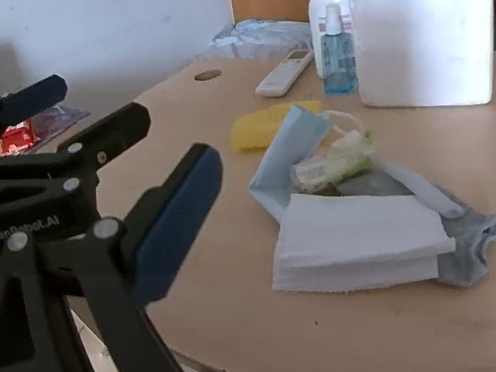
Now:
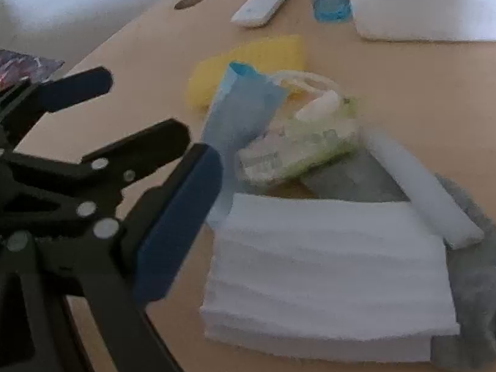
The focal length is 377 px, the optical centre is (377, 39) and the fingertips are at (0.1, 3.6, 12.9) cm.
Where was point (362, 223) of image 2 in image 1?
[383, 206]
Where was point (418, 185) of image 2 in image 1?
[418, 186]
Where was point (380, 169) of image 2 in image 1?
[391, 179]
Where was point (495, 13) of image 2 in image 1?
[464, 85]
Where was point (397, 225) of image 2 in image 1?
[407, 206]
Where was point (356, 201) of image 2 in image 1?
[377, 196]
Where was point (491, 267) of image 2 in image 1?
[470, 226]
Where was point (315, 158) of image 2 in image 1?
[349, 169]
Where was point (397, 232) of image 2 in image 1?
[407, 209]
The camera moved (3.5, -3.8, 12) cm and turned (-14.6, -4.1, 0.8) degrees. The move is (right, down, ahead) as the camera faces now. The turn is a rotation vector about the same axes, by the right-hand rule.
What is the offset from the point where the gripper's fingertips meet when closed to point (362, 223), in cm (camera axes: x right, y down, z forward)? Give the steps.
In image 1: (383, 206)
Lens distortion: large, but it mostly cancels out here
With the camera's turn undone = (383, 206) rotated by (14.6, 4.1, -0.8) degrees = (410, 101)
Parallax in y = 101 - 223 = -122 px
Pixels from centre = 101 - 39 = 62 px
Depth = (focal length * move down - pixels from centre * move ahead) / parallax = (377 * (-3.8) - 62 * 12) / (-122) = (-1432.6 - 744) / (-122) = -2176.6 / (-122) = 17.8 cm
Right of the camera ≈ -0.8 cm
Down from the camera ≈ 9.5 cm
Offset = (right, down, depth) - fingertips = (-0.8, 9.5, 17.8) - (0.1, 3.6, 12.9) = (-0.9, 5.9, 4.9) cm
If I closed now, would that point be between the fingertips? no
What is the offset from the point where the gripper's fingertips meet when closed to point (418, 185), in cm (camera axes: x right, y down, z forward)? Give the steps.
In image 1: (418, 186)
Lens distortion: small
With the camera's turn undone = (418, 186) rotated by (14.6, 4.1, -0.8) degrees = (444, 83)
Parallax in y = 83 - 185 = -102 px
Pixels from centre = 83 - 39 = 44 px
Depth = (focal length * move down - pixels from centre * move ahead) / parallax = (377 * (-3.8) - 44 * 12) / (-102) = (-1432.6 - 528) / (-102) = -1960.6 / (-102) = 19.2 cm
Right of the camera ≈ 2.2 cm
Down from the camera ≈ 7.9 cm
Offset = (right, down, depth) - fingertips = (2.2, 7.9, 19.2) - (0.1, 3.6, 12.9) = (2.1, 4.3, 6.3) cm
If I closed now, would that point be between the fingertips? no
